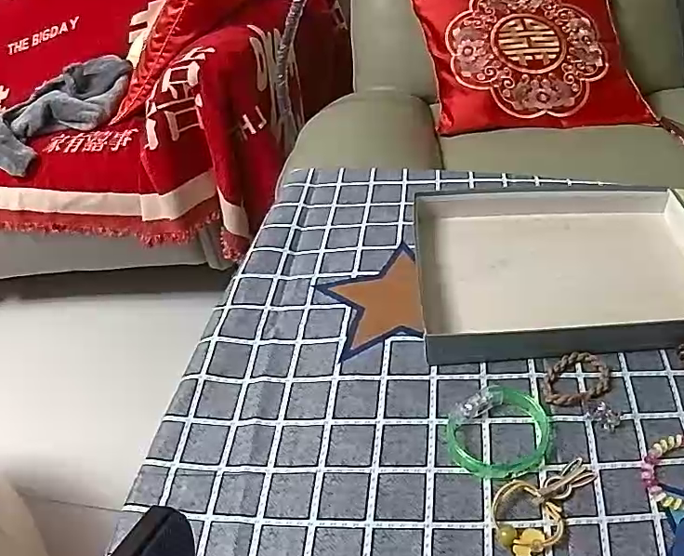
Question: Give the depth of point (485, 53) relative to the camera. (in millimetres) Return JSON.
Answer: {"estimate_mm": 997}

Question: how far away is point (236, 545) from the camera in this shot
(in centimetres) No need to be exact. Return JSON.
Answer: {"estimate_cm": 36}

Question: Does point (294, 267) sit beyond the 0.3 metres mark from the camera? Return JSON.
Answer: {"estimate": true}

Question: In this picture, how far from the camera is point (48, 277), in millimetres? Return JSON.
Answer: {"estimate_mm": 1598}

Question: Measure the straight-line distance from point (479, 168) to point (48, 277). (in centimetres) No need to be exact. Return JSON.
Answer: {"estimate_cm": 133}

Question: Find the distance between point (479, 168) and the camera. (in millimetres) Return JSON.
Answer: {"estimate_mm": 891}

